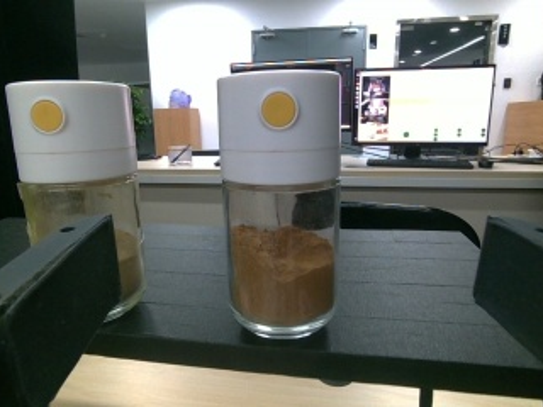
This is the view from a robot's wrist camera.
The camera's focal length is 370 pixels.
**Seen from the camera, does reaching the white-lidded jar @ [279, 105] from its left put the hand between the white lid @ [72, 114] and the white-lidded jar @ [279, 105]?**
Yes

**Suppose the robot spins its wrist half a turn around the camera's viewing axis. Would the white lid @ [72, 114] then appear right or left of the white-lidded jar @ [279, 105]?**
Right

